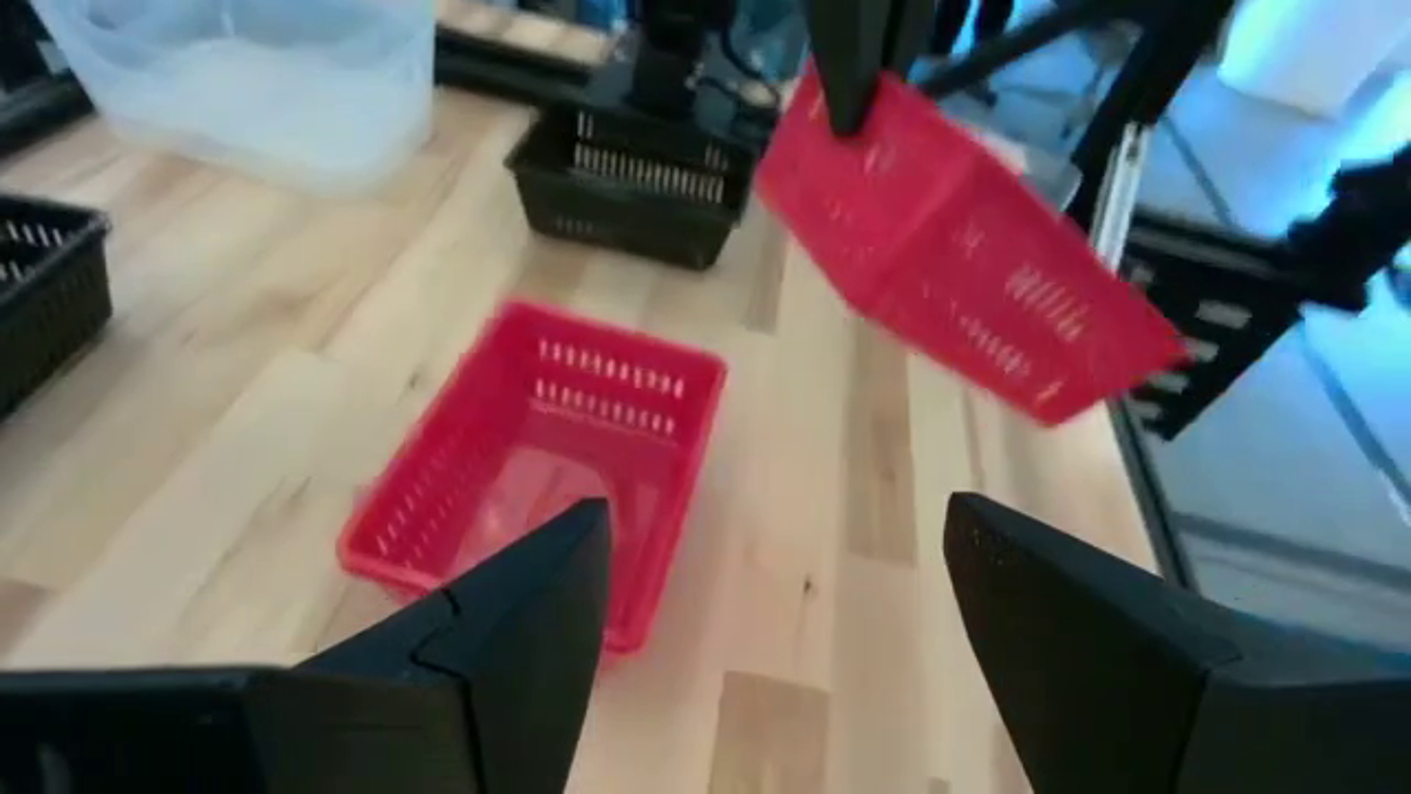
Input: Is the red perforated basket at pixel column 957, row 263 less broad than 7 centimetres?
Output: Yes
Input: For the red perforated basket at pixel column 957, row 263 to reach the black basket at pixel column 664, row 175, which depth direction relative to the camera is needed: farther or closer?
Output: farther
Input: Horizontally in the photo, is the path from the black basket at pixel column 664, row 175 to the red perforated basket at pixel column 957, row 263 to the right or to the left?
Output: right
